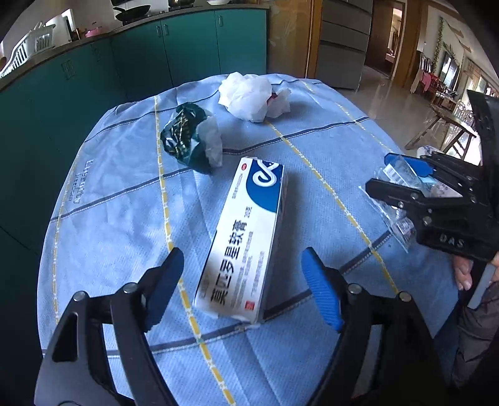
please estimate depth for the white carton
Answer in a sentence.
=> It's roughly 0.125 m from the lens.
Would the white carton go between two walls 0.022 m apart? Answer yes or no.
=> no
